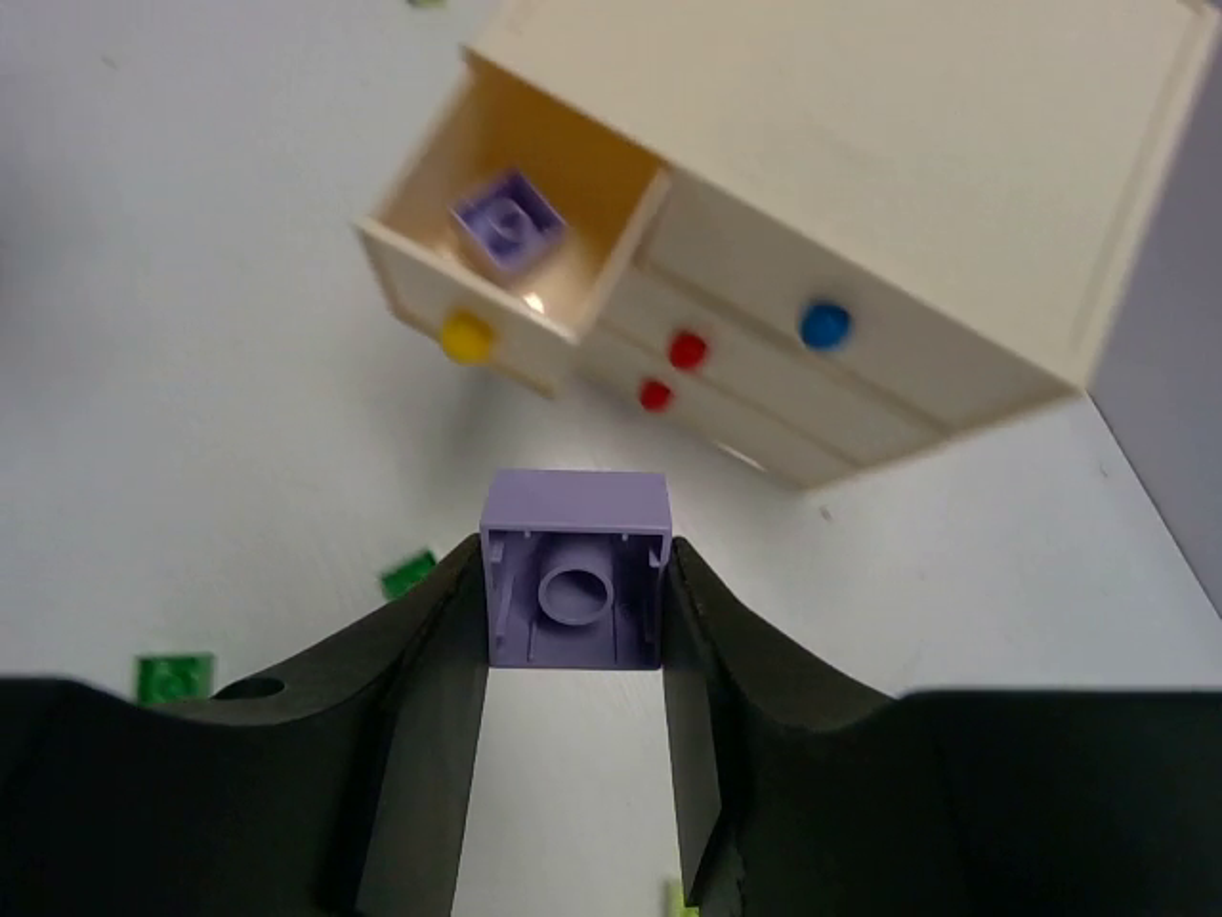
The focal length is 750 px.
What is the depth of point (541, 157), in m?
0.27
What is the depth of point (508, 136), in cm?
27.0
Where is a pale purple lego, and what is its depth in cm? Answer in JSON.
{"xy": [575, 543], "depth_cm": 13.6}
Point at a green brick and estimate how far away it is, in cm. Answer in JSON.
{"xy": [163, 677], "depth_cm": 40.0}
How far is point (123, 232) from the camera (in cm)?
44.5
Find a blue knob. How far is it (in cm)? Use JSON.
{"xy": [825, 329], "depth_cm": 27.1}
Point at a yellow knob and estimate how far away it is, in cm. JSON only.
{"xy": [468, 339], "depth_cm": 25.2}
